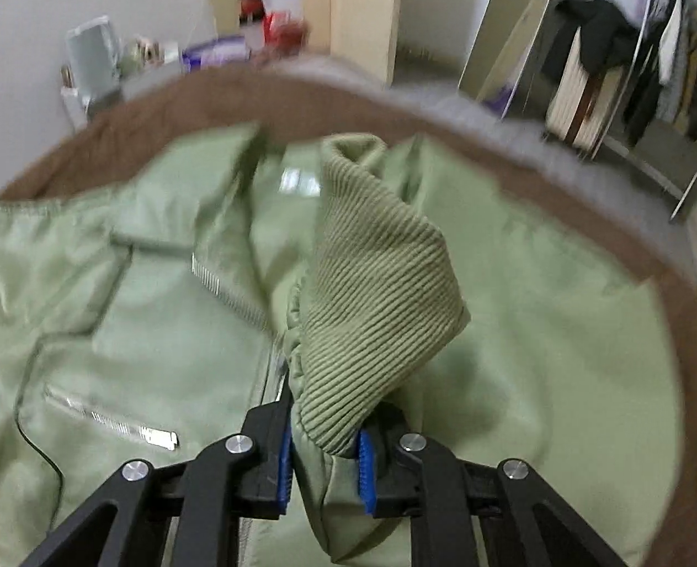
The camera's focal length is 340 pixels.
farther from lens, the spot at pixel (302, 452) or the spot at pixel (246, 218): spot at pixel (246, 218)
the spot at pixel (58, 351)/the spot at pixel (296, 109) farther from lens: spot at pixel (296, 109)
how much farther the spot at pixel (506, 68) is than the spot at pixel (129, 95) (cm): 57.6
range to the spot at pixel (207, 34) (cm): 116.1
